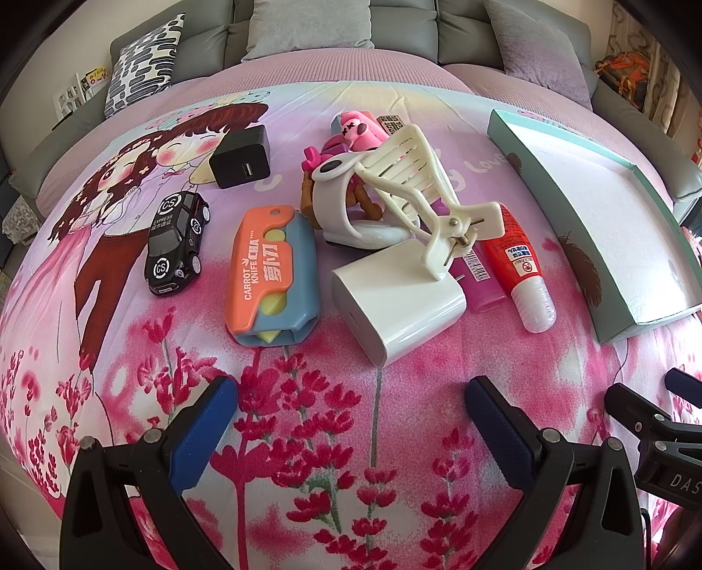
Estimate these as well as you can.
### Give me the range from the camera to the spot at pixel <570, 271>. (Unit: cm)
Around 13.0 cm.

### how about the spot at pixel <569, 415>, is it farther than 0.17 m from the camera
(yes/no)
No

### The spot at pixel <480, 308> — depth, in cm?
About 11.6 cm.

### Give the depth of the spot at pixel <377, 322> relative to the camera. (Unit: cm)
Approximately 9.2 cm.

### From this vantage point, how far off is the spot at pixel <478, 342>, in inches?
About 4.4 in.

